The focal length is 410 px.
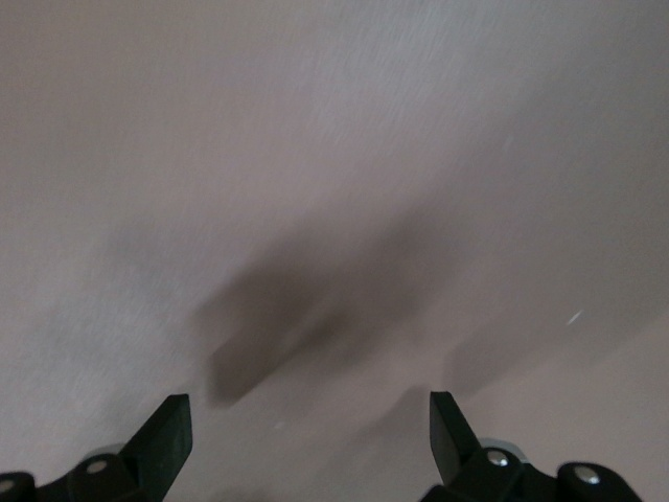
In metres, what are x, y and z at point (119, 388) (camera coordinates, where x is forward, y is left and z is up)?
(0.160, 0.087, -0.054)

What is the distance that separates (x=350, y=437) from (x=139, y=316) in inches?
3.81

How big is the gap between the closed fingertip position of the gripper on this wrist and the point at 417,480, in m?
0.058

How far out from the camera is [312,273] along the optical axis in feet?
0.498

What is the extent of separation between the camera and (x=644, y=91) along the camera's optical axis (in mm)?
140

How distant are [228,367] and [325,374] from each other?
3.8cm

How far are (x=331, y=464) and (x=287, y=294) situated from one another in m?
0.076

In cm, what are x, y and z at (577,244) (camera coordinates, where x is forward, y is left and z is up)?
(15.0, -9.0, 0.3)

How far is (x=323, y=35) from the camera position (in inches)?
5.35

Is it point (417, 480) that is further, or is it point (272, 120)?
point (417, 480)

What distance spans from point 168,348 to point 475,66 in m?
0.153

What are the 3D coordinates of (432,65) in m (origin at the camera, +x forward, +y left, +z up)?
(0.138, -0.033, 0.064)

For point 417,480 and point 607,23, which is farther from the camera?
point 417,480

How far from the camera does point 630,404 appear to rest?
163 millimetres

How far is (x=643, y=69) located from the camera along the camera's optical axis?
139mm

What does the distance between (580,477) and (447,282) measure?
0.074 m

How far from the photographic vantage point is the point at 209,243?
0.490 ft

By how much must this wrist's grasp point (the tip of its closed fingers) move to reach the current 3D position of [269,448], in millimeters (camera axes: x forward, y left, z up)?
(2, 17, -21)

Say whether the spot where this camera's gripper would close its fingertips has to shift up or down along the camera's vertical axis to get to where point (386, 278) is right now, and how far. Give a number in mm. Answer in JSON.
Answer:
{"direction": "up", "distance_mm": 50}

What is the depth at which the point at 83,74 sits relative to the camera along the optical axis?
13.8cm

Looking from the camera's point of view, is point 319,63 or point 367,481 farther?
point 367,481

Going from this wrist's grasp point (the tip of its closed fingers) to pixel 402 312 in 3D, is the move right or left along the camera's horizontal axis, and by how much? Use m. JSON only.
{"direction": "right", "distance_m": 0.036}

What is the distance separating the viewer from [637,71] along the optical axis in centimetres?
13.9

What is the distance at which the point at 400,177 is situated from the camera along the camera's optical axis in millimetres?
145

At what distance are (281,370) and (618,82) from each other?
161mm
